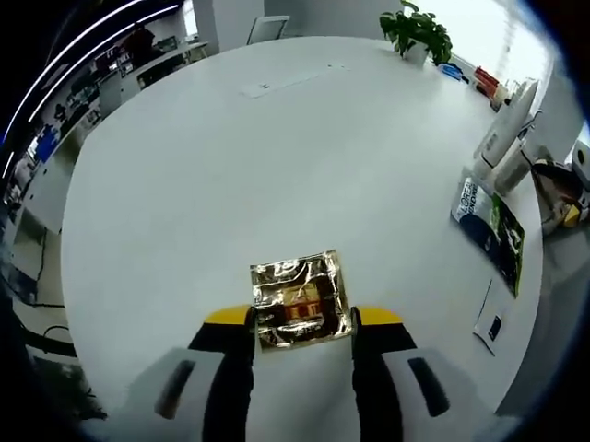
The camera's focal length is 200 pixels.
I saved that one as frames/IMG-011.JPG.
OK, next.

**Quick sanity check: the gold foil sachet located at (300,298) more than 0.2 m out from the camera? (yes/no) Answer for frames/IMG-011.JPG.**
no

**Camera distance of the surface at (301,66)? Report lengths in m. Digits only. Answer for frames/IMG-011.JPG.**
0.355

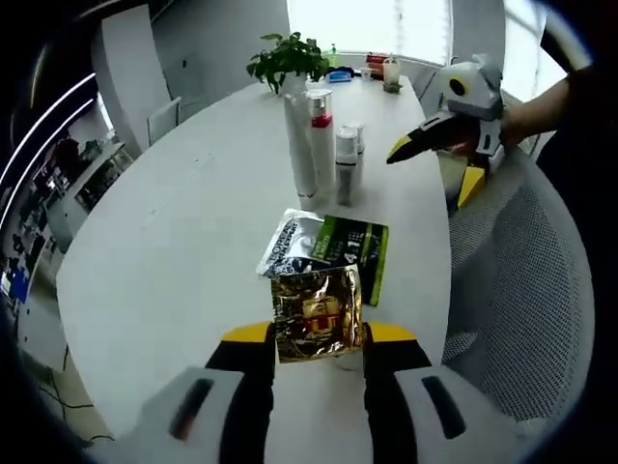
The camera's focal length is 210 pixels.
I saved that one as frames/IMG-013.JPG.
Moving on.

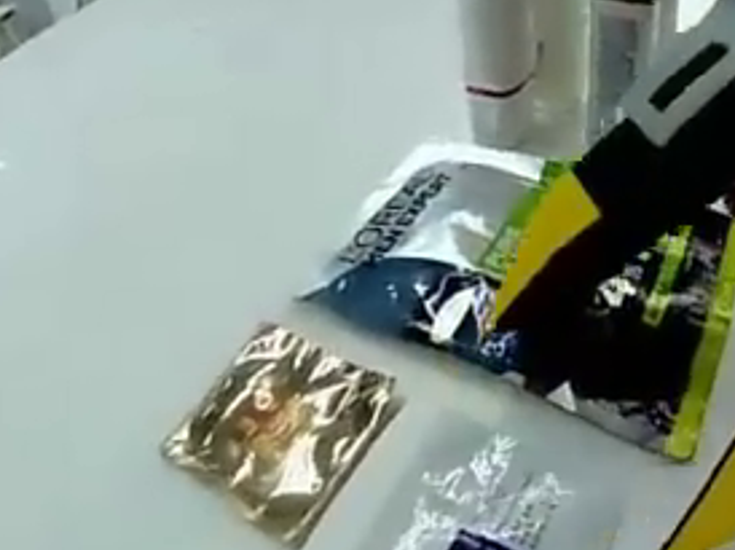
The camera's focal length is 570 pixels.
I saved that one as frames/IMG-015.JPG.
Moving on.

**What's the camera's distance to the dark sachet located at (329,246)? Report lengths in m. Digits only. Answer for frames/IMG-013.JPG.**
0.274

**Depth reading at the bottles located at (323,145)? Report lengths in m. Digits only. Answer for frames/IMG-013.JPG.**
0.275

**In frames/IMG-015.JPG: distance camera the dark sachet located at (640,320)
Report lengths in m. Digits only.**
0.181

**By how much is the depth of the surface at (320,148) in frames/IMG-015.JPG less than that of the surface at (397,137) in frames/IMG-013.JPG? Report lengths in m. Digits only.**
0.163

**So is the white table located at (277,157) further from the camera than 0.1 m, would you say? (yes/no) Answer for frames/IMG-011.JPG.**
yes

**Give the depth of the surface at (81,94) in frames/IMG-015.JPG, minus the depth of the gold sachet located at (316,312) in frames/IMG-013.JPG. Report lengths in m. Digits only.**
0.355

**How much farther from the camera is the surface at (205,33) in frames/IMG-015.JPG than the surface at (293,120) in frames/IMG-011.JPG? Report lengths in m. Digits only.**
0.288

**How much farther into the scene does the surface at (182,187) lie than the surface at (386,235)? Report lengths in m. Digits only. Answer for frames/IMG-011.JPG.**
0.026

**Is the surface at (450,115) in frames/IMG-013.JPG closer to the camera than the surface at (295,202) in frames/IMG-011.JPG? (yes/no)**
no

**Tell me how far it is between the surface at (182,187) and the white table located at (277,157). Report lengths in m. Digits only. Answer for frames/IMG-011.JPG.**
0.105

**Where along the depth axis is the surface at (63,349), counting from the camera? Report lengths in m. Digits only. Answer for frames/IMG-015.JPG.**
0.231

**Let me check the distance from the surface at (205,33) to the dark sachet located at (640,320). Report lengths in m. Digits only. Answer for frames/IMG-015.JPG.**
0.495

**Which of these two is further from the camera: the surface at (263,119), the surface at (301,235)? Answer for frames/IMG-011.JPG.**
surface at (263,119)

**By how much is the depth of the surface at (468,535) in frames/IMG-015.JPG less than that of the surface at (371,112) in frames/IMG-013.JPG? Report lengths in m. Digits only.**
0.446

